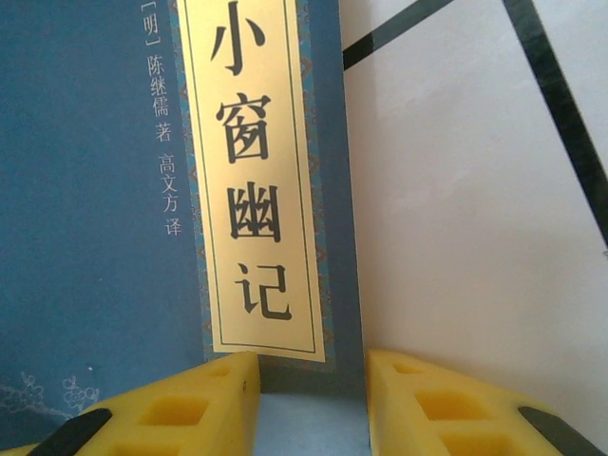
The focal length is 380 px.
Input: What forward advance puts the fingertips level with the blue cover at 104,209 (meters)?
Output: Something like 0.028 m.
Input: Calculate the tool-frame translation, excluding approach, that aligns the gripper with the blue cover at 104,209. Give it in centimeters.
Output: Shift 5.8 cm to the left and 3.1 cm up.
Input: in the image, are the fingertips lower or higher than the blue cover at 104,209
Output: In the image, the fingertips appear lower than the blue cover at 104,209.
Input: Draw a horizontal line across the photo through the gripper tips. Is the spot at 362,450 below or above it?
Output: The spot at 362,450 appears below the gripper tips in the photo.
